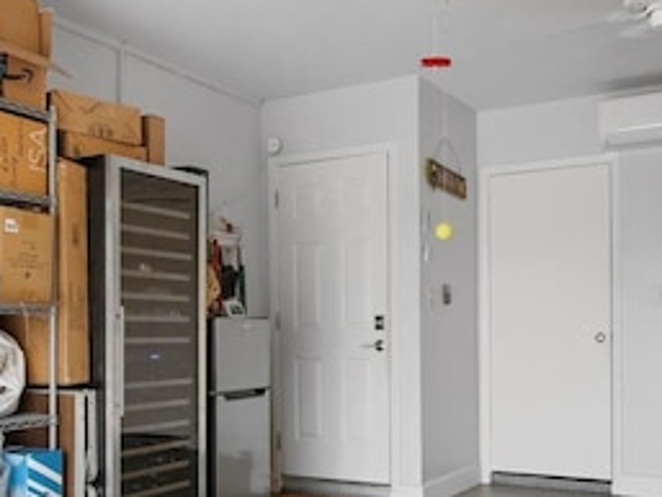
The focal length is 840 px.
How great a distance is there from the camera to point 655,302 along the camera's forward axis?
510 centimetres

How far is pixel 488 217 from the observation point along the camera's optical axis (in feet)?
18.7

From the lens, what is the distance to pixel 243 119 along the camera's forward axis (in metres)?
5.42

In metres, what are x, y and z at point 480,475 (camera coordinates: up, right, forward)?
(-1.54, 1.02, 5.55)

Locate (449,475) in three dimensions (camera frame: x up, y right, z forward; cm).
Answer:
(-142, 74, 511)

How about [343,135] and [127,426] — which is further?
[343,135]

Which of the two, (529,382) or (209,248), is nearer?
(209,248)

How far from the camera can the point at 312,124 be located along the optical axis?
537 centimetres

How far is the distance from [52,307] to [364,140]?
2.43 metres

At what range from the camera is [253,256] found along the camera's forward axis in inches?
211

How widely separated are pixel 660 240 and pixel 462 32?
6.23 feet

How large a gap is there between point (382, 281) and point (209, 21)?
1.77 metres

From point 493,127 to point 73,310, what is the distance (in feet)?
10.9

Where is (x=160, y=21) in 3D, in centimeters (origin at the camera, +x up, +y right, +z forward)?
(107, -81, 419)

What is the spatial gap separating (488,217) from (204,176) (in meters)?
2.33

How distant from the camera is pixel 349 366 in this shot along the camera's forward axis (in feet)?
16.7

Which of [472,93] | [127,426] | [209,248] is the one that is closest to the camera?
[127,426]

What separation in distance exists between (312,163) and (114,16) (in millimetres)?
1612

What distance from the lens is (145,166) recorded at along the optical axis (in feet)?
12.1

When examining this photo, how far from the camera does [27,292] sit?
3.21 meters

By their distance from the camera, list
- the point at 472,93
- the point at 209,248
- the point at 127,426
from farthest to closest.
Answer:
the point at 472,93
the point at 209,248
the point at 127,426

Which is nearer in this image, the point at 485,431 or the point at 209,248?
the point at 209,248

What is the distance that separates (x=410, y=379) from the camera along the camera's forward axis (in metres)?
4.85
